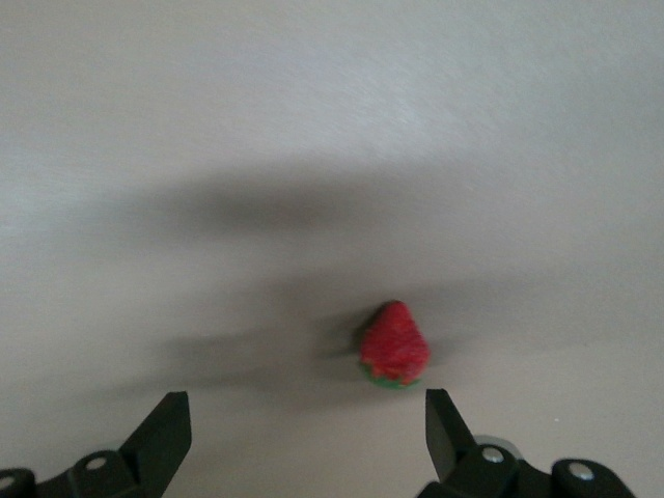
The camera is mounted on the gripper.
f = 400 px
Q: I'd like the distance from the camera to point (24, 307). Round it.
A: Roughly 19 centimetres.
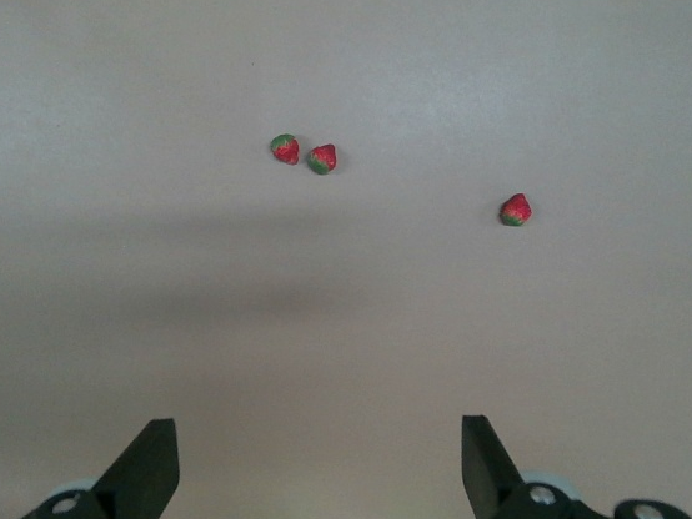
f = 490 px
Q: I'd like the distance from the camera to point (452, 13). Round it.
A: Roughly 53 centimetres.
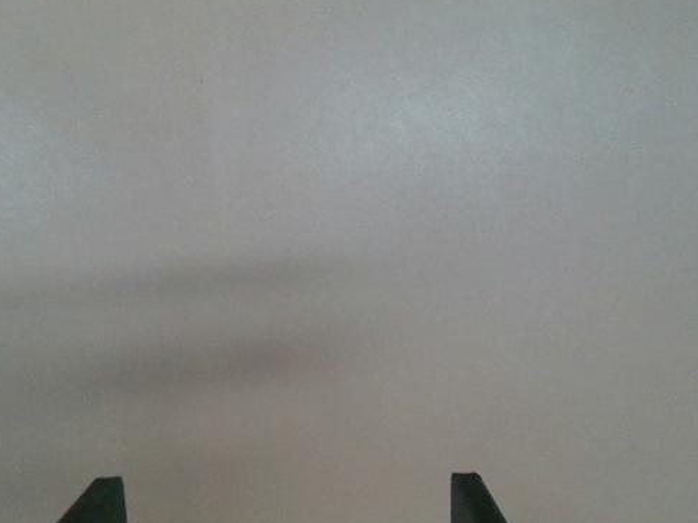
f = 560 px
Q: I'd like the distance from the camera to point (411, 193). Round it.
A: Roughly 60 centimetres.
